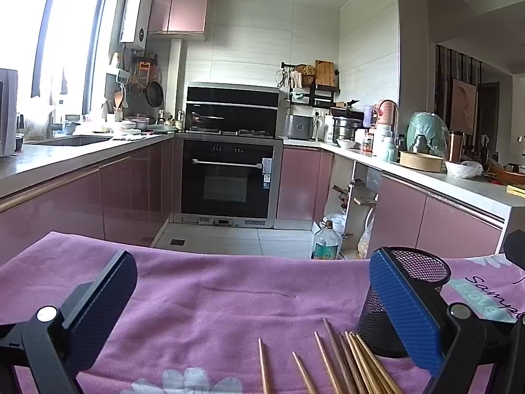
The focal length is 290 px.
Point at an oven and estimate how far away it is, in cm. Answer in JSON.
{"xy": [230, 176], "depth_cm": 227.9}
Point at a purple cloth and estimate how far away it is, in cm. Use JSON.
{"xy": [173, 383], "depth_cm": 16.1}
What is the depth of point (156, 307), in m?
0.25
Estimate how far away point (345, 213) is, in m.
1.89
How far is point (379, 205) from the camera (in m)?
1.33
